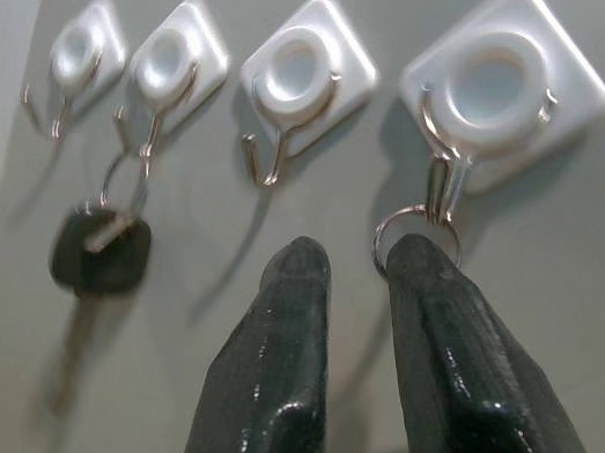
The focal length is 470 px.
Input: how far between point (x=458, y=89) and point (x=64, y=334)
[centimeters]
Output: 19.1 cm
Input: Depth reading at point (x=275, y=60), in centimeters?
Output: 15.6 cm
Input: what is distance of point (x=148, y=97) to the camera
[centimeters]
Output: 18.8 cm
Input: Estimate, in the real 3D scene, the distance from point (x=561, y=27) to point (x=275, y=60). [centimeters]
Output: 8.4 cm
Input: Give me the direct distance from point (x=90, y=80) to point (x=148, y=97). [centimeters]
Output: 3.9 cm
